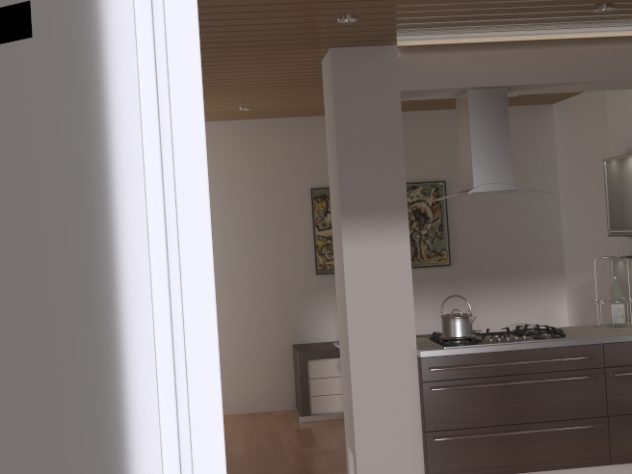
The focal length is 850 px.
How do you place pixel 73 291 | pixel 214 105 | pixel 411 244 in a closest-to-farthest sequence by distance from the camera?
pixel 73 291 < pixel 214 105 < pixel 411 244

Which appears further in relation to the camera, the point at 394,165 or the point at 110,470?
the point at 394,165

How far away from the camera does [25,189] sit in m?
1.44

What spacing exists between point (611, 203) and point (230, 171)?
3313 millimetres

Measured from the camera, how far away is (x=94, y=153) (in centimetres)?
146

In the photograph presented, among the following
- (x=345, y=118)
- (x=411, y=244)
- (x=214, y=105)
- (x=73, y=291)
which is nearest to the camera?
(x=73, y=291)

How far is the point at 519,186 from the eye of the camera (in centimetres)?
816

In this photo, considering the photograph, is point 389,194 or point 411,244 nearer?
point 389,194

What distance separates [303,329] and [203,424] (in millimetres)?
6437

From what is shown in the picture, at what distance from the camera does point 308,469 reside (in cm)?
591

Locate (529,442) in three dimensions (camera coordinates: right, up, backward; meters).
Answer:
(1.24, -1.20, -5.04)

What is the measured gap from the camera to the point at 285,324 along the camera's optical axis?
25.9 ft

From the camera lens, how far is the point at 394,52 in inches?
198

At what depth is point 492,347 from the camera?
5020 millimetres

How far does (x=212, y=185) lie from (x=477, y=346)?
3.55 meters

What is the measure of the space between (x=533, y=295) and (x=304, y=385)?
95.0 inches

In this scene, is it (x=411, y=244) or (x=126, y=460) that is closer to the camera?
(x=126, y=460)

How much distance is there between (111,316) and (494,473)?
4.02 metres

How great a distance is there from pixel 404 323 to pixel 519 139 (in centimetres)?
372

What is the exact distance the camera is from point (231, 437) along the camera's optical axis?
6954 mm

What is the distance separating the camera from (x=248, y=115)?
24.8ft

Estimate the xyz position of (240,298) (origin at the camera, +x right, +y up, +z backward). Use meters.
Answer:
(-0.70, -0.56, -7.85)

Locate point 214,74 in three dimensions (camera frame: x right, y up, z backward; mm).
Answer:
(-665, 1062, -5559)
